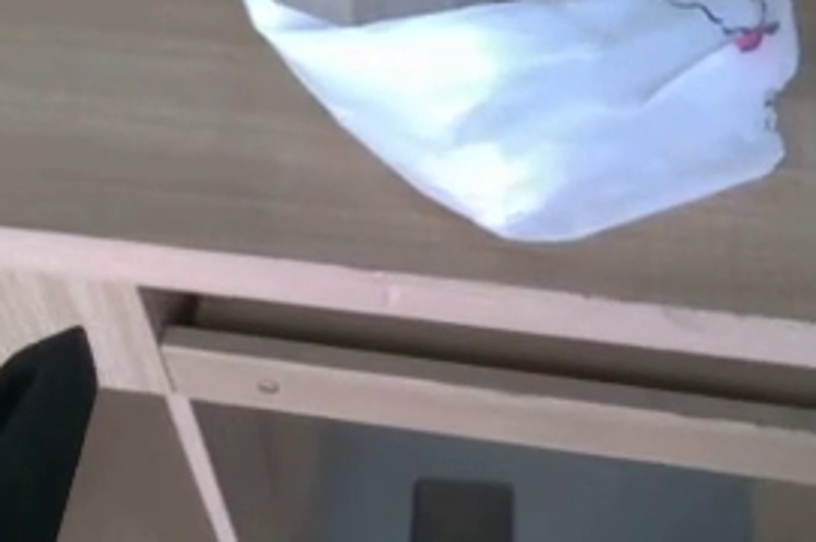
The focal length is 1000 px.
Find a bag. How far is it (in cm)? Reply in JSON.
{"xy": [567, 112], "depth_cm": 36.9}
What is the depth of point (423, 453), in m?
1.159
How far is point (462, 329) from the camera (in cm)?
49.5
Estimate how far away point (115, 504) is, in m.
0.981
